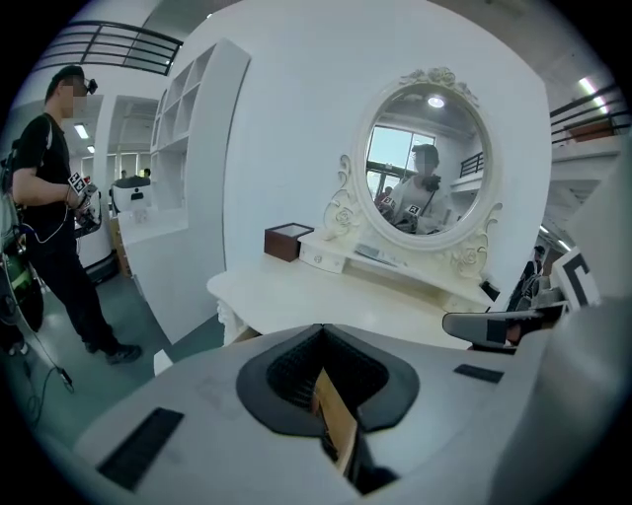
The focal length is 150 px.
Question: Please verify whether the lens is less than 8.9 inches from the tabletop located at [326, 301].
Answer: no

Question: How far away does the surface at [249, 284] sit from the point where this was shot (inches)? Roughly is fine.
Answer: 15 inches

